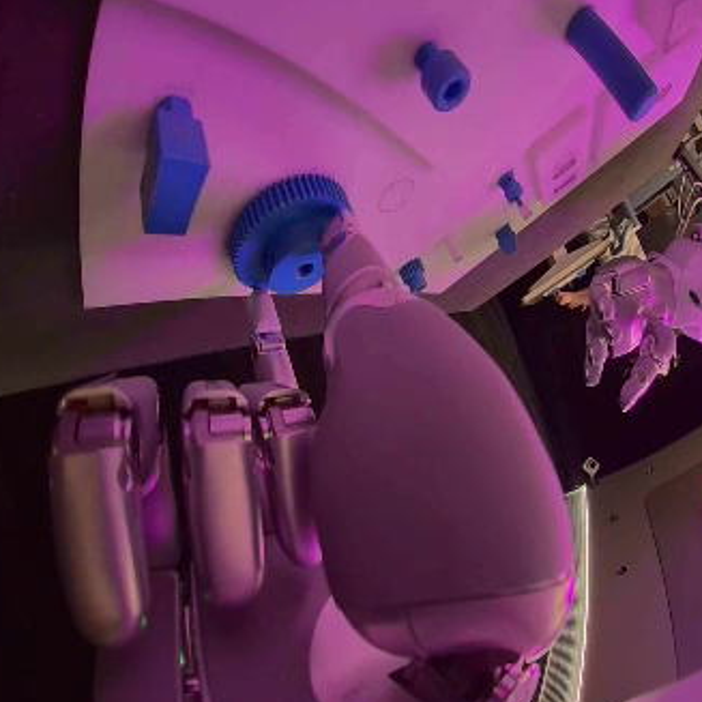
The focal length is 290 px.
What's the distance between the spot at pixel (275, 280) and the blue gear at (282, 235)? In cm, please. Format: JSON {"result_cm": 1.8}
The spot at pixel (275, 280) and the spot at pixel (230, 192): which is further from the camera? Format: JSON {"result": "spot at pixel (275, 280)"}
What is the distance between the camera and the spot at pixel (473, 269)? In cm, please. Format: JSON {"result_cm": 38.6}
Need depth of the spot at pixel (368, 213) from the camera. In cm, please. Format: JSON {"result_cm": 15.3}
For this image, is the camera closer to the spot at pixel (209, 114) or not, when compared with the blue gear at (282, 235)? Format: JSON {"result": true}
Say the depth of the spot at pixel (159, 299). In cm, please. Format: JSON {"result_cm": 12.7}
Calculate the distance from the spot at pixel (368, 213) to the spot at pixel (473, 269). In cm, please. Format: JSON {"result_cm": 28.7}
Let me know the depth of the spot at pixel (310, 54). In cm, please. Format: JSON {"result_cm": 5.7}
